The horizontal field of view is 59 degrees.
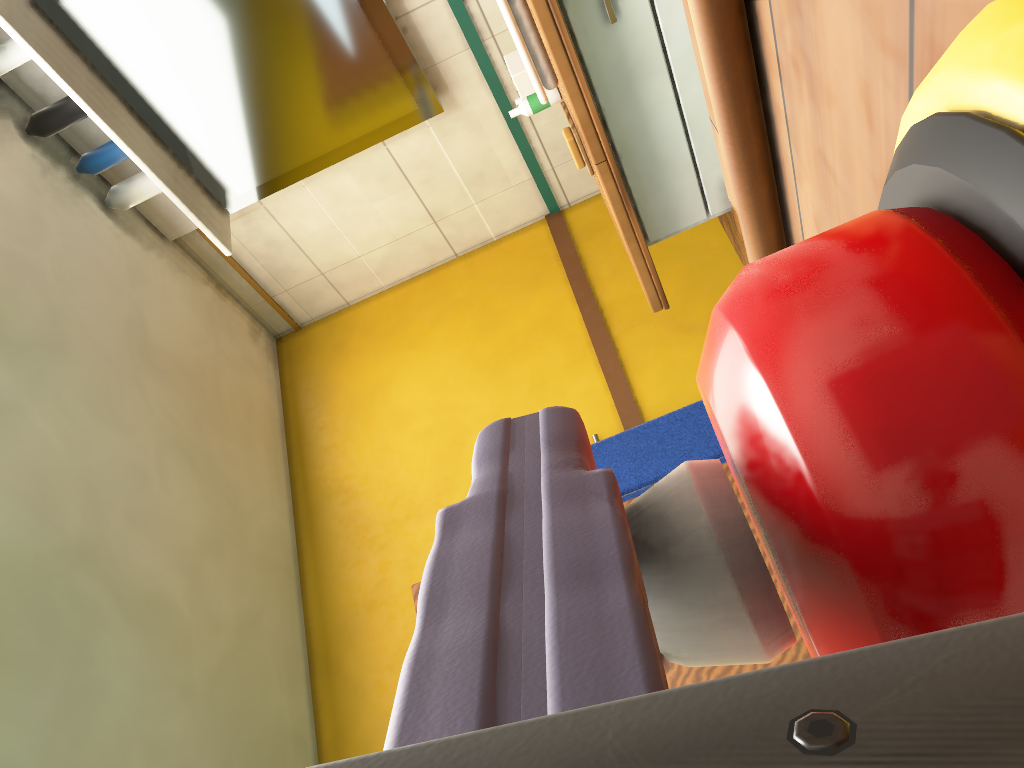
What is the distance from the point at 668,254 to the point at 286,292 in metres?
1.82

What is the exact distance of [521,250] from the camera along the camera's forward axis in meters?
4.31

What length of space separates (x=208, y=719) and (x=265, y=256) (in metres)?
2.10

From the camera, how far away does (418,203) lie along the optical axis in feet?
13.49

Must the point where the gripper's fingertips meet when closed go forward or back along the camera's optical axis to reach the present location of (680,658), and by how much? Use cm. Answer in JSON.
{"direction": "back", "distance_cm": 2.2}

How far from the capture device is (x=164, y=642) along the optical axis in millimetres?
2803

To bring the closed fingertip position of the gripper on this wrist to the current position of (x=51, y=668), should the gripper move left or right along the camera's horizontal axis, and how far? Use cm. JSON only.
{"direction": "left", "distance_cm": 119.4}

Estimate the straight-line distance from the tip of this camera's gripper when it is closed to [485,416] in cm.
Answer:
371.8

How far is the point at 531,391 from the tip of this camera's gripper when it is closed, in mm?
3696

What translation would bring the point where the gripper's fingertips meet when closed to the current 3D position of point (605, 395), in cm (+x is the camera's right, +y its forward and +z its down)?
(38.1, 355.4, 3.1)

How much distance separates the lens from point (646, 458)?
3438mm

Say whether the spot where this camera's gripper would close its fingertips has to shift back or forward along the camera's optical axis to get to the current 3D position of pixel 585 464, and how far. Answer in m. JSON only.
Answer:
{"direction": "back", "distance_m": 0.033}

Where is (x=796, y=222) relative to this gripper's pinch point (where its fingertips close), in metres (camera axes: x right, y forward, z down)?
(0.126, 0.233, -0.092)

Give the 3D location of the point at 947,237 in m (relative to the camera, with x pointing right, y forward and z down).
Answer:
(0.066, 0.137, -0.022)

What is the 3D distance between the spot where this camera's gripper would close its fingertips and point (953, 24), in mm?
126

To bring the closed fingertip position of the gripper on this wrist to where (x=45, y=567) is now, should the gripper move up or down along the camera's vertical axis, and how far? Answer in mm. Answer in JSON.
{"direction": "down", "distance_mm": 481}

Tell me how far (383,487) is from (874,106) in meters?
3.74

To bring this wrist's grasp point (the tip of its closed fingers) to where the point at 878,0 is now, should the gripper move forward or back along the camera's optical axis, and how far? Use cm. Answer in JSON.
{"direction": "forward", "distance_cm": 3.6}

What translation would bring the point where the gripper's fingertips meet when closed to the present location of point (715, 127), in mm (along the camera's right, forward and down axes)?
(113, 342, -167)

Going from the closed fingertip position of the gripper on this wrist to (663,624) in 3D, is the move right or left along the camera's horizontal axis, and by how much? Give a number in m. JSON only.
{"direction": "right", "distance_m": 0.021}
